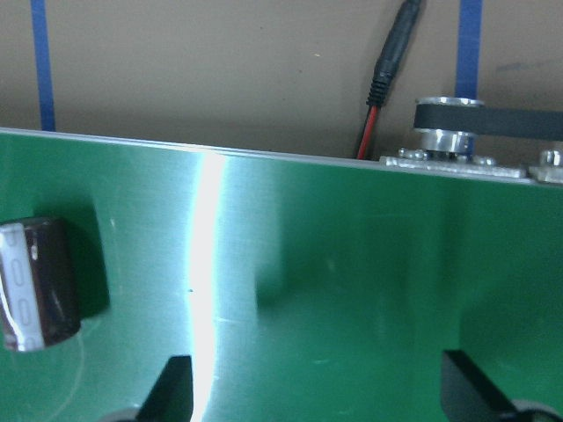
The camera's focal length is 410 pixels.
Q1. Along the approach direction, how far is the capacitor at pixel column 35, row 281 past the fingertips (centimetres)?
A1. 1.7 centimetres.

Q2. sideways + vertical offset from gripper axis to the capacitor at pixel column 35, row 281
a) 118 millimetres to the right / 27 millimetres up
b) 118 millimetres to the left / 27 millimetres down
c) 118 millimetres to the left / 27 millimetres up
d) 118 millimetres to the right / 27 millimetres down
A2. c) 118 millimetres to the left / 27 millimetres up

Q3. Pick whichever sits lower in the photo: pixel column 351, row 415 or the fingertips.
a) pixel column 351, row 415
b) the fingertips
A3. a) pixel column 351, row 415

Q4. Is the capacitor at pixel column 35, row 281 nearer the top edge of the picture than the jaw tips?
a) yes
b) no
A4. a) yes

